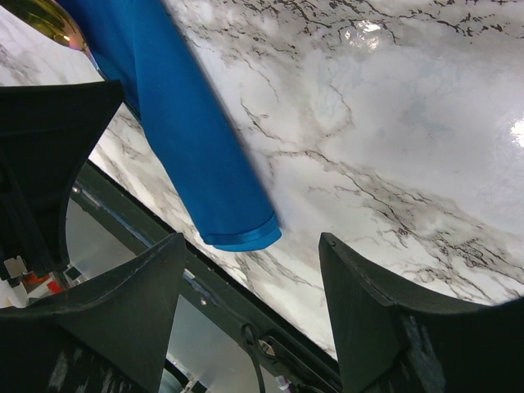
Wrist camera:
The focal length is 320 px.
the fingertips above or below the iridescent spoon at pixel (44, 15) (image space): below
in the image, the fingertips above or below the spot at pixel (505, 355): above
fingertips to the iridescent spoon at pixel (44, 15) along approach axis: 5.3 inches
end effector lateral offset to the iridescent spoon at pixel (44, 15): 5.1 inches to the left
